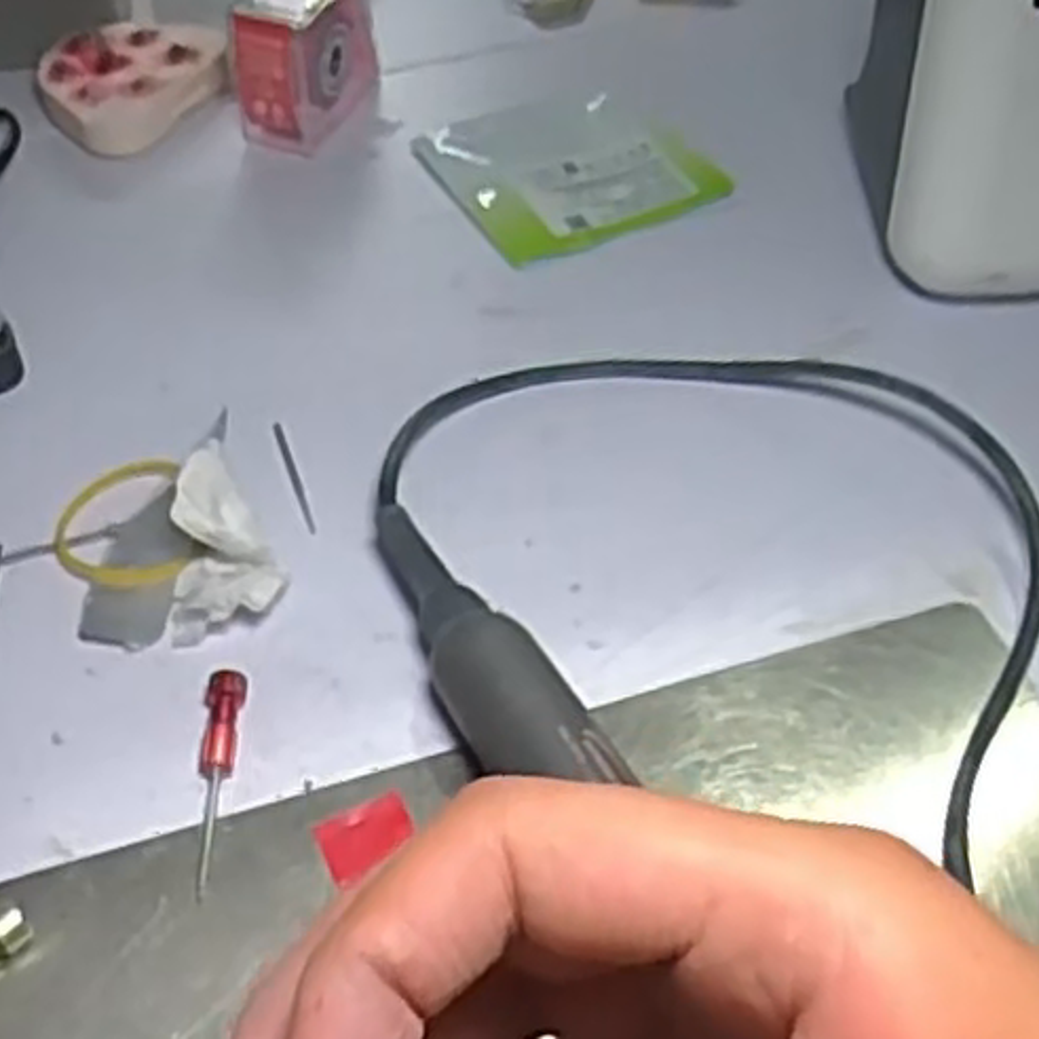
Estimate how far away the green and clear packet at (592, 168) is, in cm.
49.7
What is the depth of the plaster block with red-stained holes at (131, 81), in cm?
51.6
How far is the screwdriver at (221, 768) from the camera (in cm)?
32.6
